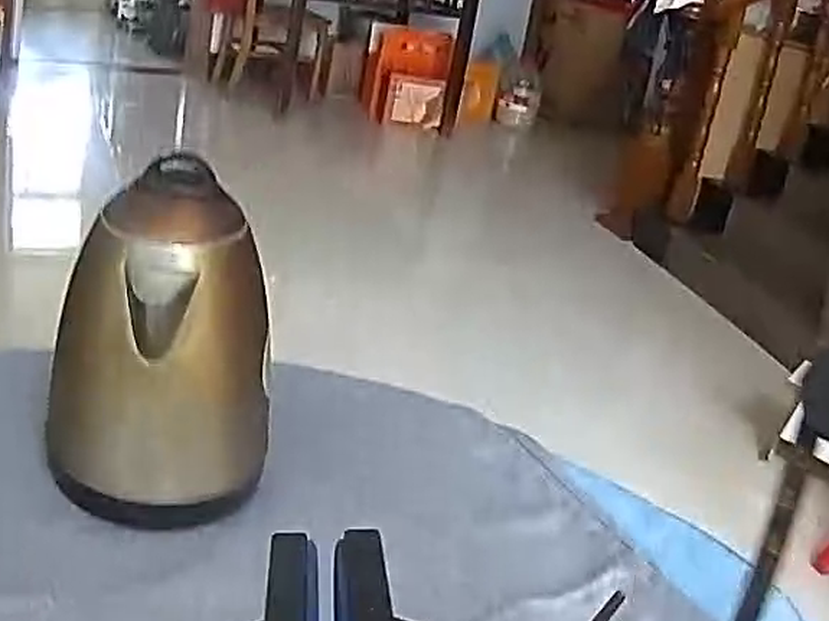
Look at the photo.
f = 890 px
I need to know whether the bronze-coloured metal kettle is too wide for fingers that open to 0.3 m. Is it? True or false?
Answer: false
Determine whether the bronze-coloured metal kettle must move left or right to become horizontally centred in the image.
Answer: right
